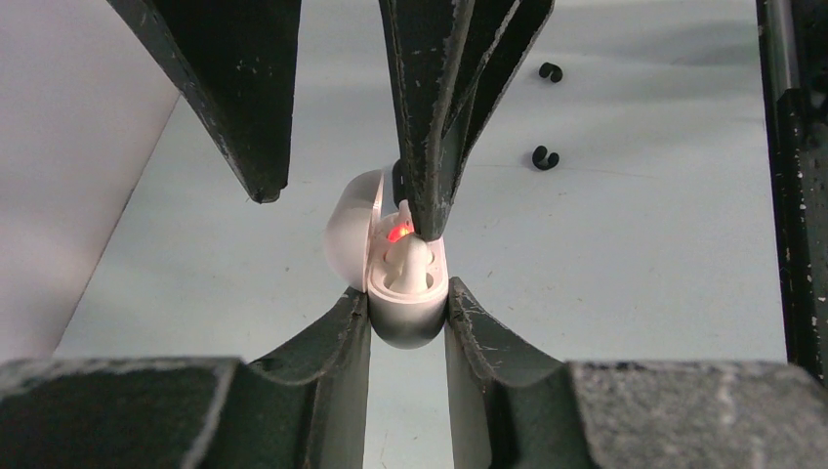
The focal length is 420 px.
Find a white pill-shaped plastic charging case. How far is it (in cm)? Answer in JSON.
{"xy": [389, 264], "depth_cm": 12.5}
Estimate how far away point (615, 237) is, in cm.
39.4
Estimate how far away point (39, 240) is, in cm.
44.4
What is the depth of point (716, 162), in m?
0.40
